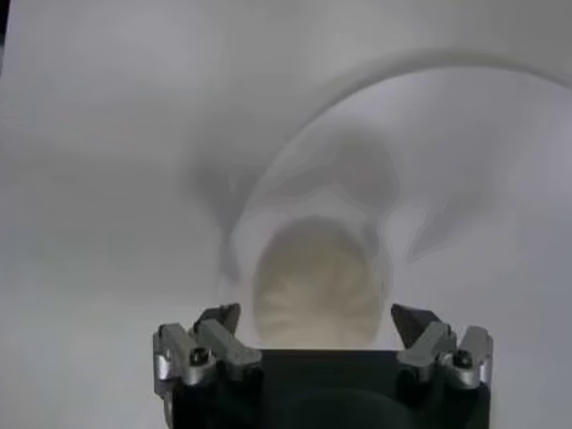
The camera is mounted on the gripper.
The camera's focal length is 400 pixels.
Looking through the camera, pixel [347, 78] is about 280mm away.
From the lens, pixel [153, 329] is about 276mm away.
The z-distance from the camera to pixel [441, 54] is 279mm.
Seen from the camera, of pixel [90, 329] and pixel [344, 380] the further one is pixel [90, 329].
The estimated depth of pixel [106, 84] from the camera is 283mm.
